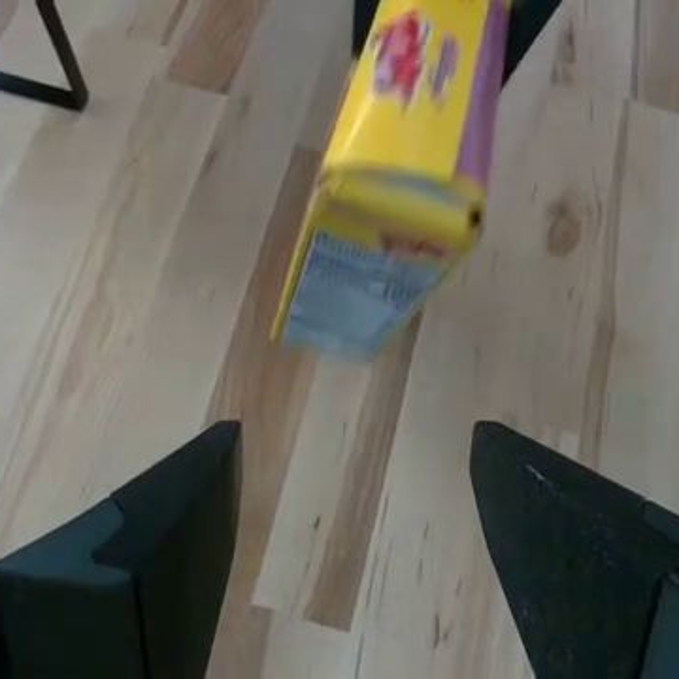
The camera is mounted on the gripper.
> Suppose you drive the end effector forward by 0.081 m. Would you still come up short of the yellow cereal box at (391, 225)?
nope
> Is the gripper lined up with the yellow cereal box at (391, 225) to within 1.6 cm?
nope
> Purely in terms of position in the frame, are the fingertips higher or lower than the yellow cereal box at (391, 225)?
lower
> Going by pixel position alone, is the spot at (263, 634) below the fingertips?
yep
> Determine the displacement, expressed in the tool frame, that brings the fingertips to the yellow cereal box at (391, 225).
right 0.008 m, up 0.033 m, forward 0.046 m
